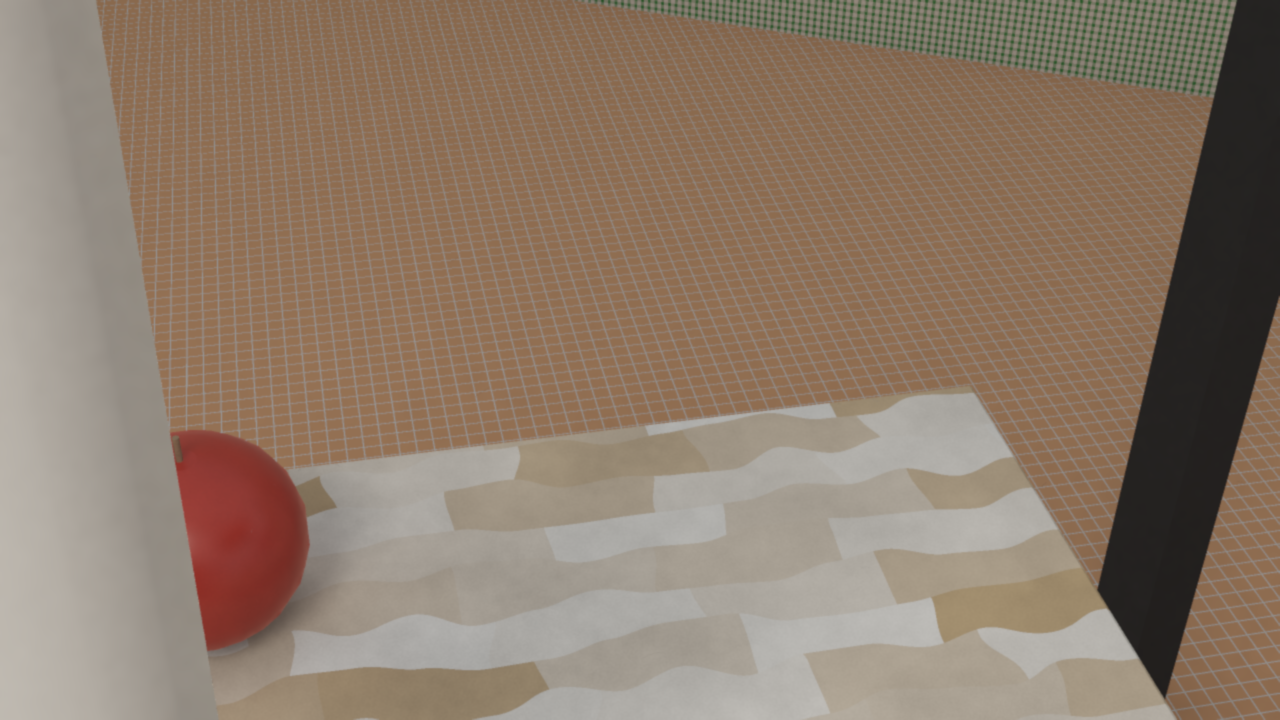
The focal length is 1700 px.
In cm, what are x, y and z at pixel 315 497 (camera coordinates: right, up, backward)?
(-13.3, -5.6, -69.6)

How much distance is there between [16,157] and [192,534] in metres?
0.392

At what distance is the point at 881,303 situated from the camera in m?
2.168

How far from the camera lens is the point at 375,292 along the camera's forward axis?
7.125 ft

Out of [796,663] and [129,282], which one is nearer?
[129,282]

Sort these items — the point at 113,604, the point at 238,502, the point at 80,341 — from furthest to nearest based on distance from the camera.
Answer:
1. the point at 238,502
2. the point at 113,604
3. the point at 80,341

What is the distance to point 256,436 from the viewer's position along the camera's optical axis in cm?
193.1

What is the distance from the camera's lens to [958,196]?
94.02 inches

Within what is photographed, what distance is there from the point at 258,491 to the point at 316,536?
3.30 inches

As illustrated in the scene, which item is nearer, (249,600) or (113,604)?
(113,604)

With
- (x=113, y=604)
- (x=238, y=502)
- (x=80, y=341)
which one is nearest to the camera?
(x=80, y=341)

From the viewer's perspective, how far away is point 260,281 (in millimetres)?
2189

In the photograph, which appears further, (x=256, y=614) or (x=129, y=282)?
(x=256, y=614)

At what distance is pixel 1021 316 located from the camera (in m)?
2.148

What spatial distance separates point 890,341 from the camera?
82.67 inches

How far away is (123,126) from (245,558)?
2.076m

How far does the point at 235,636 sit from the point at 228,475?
0.191 ft

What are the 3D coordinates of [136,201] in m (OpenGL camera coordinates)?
(-0.697, 0.219, -2.346)

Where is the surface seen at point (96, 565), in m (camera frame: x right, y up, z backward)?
(-0.077, -0.029, -0.242)

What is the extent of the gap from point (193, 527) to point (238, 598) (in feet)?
0.099

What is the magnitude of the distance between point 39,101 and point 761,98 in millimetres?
2460

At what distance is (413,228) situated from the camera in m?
2.299

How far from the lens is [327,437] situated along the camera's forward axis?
6.336 feet
